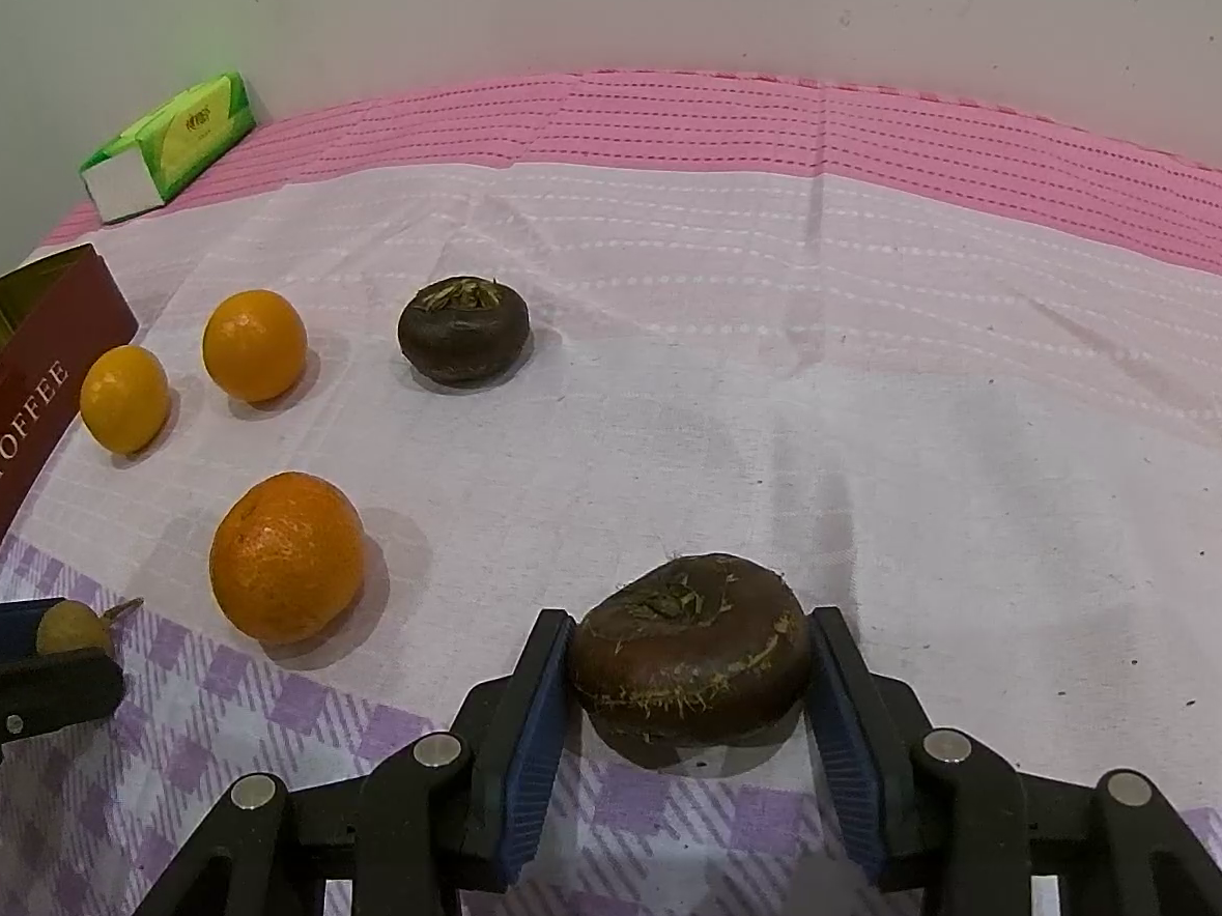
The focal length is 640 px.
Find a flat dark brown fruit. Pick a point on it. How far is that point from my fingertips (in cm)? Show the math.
Where the fingertips would meet: at (691, 641), depth ≈ 12.9 cm
Flat dark brown fruit: at (690, 661), depth ≈ 9.5 cm
Forward = object depth - fingertip depth = 9.5 - 12.9 = -3.4 cm
Right of the fingertips ≈ 0.0 cm
Down from the fingertips ≈ -0.7 cm
Straight-line distance = sqrt(forward^2 + right^2 + down^2) = sqrt((-3.4)^2 + 0.0^2 + (-0.7)^2) = 3.5 cm
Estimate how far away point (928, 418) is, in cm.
16.1
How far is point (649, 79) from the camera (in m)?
0.338
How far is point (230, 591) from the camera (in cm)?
10.5
